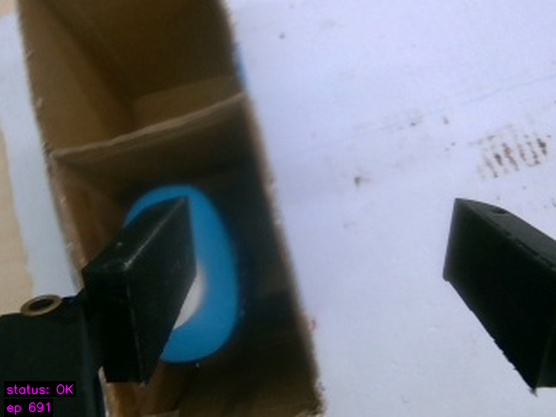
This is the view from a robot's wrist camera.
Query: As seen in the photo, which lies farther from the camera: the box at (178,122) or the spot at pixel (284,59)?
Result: the spot at pixel (284,59)
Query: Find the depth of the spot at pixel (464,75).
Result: 356 millimetres
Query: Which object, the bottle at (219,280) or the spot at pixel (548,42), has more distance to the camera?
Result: the spot at pixel (548,42)
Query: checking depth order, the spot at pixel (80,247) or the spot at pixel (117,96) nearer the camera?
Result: the spot at pixel (80,247)
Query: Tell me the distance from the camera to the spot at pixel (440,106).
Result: 352 millimetres
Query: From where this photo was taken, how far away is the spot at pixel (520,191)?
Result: 344 millimetres
